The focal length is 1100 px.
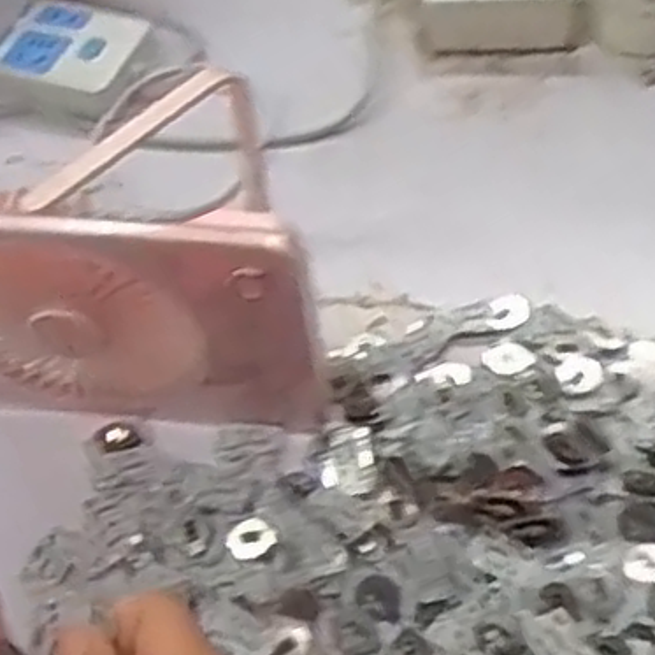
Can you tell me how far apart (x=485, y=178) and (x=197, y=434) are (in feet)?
0.698

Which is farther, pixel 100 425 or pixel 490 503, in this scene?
pixel 100 425

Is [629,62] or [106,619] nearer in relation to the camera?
[106,619]

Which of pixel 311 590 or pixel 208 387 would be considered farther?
pixel 208 387

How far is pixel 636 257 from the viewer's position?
0.554m

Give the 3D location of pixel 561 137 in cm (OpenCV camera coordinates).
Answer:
(13.0, -10.5, 60.6)

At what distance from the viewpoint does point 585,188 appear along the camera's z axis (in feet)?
1.911

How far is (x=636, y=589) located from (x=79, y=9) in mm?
465

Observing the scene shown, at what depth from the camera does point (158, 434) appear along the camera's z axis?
0.518m

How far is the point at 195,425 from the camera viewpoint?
522mm

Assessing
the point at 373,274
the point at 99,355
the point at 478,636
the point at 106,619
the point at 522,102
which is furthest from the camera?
the point at 522,102

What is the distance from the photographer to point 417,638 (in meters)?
0.444

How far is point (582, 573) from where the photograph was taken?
0.450 m

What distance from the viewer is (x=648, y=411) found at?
19.45 inches

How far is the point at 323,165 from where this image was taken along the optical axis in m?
0.615

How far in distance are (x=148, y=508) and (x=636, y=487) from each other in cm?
21.1

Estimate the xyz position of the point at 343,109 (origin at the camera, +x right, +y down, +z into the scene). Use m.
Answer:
(0.009, -0.126, 0.628)

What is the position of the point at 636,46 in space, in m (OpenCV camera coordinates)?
(0.178, -0.162, 0.626)

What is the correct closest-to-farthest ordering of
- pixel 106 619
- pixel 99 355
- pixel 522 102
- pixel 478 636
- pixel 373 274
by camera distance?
pixel 106 619 → pixel 478 636 → pixel 99 355 → pixel 373 274 → pixel 522 102

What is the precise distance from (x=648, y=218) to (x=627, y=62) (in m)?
0.117

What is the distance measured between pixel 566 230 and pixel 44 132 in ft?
1.023

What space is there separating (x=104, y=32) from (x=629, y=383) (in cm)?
37.5

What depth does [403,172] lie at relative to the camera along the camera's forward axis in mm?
602
